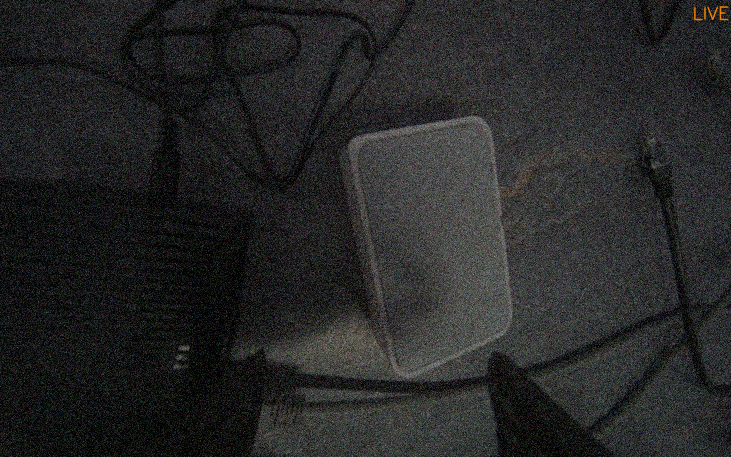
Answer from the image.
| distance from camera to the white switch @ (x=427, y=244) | 12 centimeters |
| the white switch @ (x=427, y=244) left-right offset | 3 centimeters to the right |
